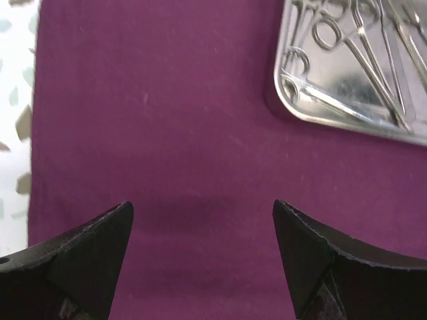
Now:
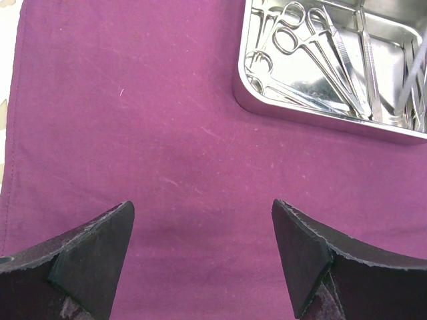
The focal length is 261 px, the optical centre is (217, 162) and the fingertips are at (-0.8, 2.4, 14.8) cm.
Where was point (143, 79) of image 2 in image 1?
[168, 83]
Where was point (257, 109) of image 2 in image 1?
[289, 118]
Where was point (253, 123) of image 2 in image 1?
[284, 131]
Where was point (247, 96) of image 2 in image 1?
[279, 105]
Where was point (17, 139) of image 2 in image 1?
[41, 149]
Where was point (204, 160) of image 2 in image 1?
[230, 171]
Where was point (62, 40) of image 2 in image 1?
[82, 41]
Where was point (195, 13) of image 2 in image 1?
[225, 5]
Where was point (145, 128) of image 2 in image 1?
[169, 137]
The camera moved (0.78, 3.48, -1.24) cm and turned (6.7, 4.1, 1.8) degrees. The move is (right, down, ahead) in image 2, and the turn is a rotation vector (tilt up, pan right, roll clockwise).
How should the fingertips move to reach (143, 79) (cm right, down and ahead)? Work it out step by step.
In image 1: (168, 83)
Lens distortion: small
Without the rotation = (168, 83) rotated by (-6.7, -4.1, -1.8) degrees = (148, 116)
Parallax in y = 116 − 79 = 37 px
Pixels from centre = 116 − 162 = -46 px
Depth = (focal length × move down − pixels from centre × move ahead) ÷ parallax = (261 × 3.48 − (-46) × (-1.24)) ÷ 37 = (908.28 − 57.04) ÷ 37 = 851.24 ÷ 37 = 23.0 cm
Right of the camera = (x − centre x) × depth ÷ focal length = (143 − 217) × 23.0 ÷ 261 = -6.5 cm
Down from the camera = (y − centre y) × depth ÷ focal length = (79 − 162) × 23.0 ÷ 261 = -7.3 cm
Offset = (right, down, depth) − fingertips = (-6.5, -7.3, 23.0) − (-0.8, 2.4, 14.8) = (-5.7, -9.7, 8.2) cm
Is that point where the fingertips would close? no
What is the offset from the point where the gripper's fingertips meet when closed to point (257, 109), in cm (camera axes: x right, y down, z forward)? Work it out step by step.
In image 1: (289, 118)
Lens distortion: small
Without the rotation = (289, 118) rotated by (-6.7, -4.1, -1.8) degrees = (268, 148)
Parallax in y = 148 − 109 = 39 px
Pixels from centre = 148 − 162 = -14 px
Depth = (focal length × move down − pixels from centre × move ahead) ÷ parallax = (261 × 3.48 − (-14) × (-1.24)) ÷ 39 = (908.28 − 17.36) ÷ 39 = 890.92 ÷ 39 = 22.8 cm
Right of the camera = (x − centre x) × depth ÷ focal length = (257 − 217) × 22.8 ÷ 261 = 3.5 cm
Down from the camera = (y − centre y) × depth ÷ focal length = (109 − 162) × 22.8 ÷ 261 = -4.6 cm
Offset = (right, down, depth) − fingertips = (3.5, -4.6, 22.8) − (-0.8, 2.4, 14.8) = (4.3, -7.0, 8.0) cm
Is that point where the fingertips would close? no
